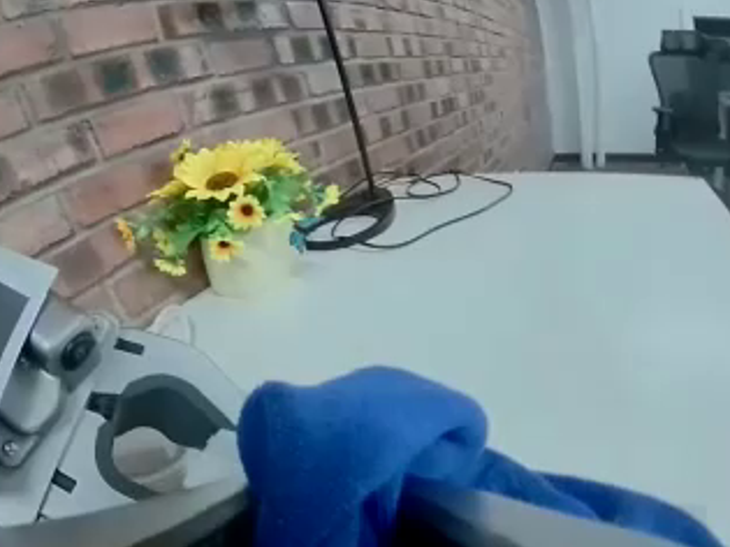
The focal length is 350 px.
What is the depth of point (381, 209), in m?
0.52
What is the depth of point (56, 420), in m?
0.12
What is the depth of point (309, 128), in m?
0.57
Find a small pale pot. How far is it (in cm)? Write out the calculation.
Pixel: (267, 260)
Edge pixels: (210, 275), (296, 248)
Apparent span = √((296 - 210)² + (275 - 248)²) = 90 px
True span ≈ 10.6 cm
Depth = focal length × true span / apparent span = 350 × 10.6 / 90 = 41.2 cm
